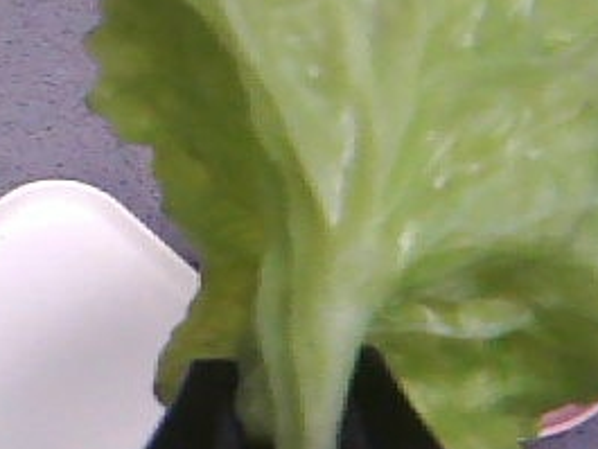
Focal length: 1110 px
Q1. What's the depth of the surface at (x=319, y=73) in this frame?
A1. Approximately 10.9 centimetres

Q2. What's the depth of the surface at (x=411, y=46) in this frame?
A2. Approximately 11.2 centimetres

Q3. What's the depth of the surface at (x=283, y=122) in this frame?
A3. Approximately 10.8 centimetres

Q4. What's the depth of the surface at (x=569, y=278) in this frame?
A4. Approximately 11.8 centimetres

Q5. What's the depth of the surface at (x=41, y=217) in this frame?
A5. Approximately 49.5 centimetres

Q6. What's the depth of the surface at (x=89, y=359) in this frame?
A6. Approximately 46.4 centimetres

